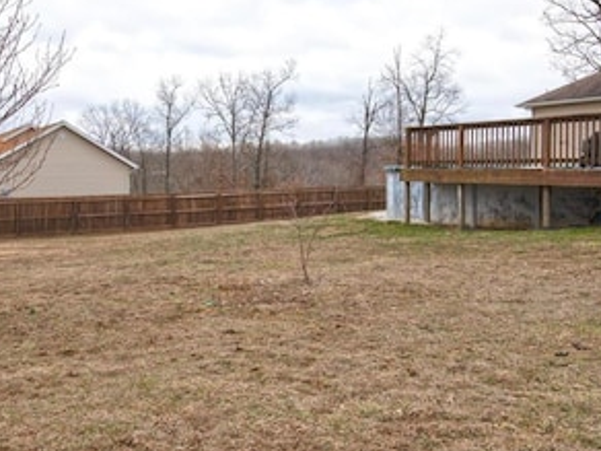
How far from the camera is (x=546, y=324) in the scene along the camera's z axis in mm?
5265

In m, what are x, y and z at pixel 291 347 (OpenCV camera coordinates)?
(-0.07, 0.85, 4.93)

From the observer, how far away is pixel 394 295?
6.61m

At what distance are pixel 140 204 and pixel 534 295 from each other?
18.7 meters

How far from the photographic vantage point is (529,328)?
5167 mm

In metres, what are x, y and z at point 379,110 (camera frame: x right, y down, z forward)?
(4.97, -7.36, 42.59)

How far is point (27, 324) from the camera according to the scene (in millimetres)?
6037

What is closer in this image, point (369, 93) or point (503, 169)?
point (503, 169)

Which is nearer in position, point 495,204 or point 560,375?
point 560,375

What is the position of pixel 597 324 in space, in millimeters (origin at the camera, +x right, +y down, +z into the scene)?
(2176, 708, 5188)

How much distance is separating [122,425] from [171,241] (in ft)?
36.9

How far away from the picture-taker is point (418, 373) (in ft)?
13.8

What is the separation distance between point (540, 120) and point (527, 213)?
188 centimetres

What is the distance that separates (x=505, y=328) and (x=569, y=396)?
4.82 ft

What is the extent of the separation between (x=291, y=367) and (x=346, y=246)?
6.51 meters

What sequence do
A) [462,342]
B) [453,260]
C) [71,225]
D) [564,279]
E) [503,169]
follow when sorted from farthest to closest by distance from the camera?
[71,225], [503,169], [453,260], [564,279], [462,342]

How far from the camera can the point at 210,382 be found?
416 cm

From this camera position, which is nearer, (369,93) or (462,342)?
(462,342)

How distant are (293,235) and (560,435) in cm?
1013

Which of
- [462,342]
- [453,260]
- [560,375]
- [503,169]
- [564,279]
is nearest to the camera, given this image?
[560,375]

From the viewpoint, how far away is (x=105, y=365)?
462 cm

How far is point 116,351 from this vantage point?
4.99m

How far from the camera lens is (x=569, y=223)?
11.7 metres
